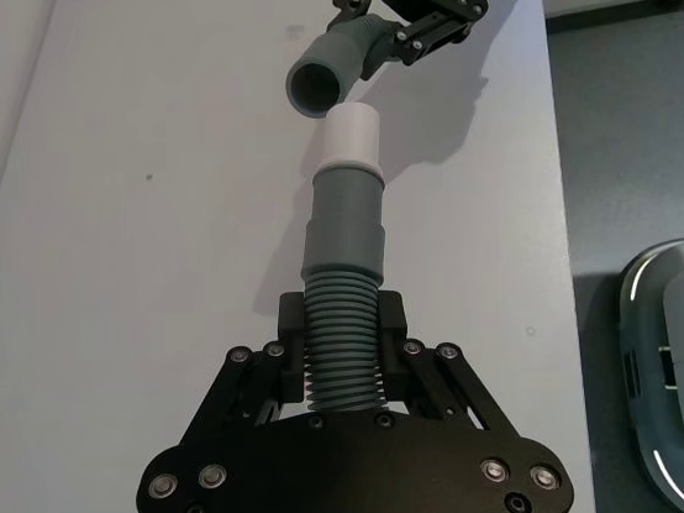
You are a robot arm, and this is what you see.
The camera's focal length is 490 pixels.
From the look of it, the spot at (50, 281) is 346 mm from the camera.
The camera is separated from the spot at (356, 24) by 243 mm.
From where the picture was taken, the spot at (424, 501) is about 101 mm away.
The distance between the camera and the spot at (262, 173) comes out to 358 mm.
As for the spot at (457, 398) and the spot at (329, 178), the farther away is the spot at (329, 178).
